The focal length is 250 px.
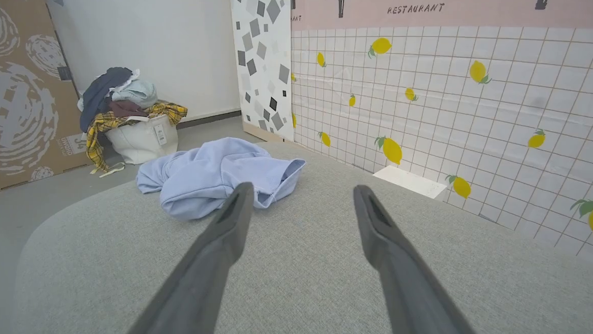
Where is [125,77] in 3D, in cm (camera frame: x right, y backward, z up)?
(-87.8, -126.9, 46.1)

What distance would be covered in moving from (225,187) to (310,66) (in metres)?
0.917

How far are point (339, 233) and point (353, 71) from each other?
2.637ft

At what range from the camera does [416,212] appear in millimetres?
353

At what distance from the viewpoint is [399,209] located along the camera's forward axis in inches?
14.09

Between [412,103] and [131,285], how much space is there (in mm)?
867

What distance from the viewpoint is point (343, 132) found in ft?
3.576

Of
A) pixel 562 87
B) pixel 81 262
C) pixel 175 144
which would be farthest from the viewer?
pixel 175 144

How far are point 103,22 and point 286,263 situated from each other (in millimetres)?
1761

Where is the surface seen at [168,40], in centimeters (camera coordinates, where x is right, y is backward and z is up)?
(-81.7, -159.1, 81.4)

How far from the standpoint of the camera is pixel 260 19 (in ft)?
4.085

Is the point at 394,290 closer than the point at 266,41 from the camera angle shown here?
Yes

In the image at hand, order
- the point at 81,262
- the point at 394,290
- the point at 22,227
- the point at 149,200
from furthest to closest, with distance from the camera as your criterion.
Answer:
the point at 22,227 → the point at 149,200 → the point at 81,262 → the point at 394,290

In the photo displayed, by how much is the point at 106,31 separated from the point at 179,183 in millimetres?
1607

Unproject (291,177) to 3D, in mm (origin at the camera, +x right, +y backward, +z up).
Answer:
(-7, -382, -16)

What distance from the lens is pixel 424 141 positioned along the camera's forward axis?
841mm

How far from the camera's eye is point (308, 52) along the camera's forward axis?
1.091 metres

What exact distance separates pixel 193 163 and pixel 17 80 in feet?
4.446

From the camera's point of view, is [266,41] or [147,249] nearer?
[147,249]

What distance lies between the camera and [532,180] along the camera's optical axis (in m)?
0.652

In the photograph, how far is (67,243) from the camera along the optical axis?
332 millimetres

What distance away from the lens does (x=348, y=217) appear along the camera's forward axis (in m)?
0.339
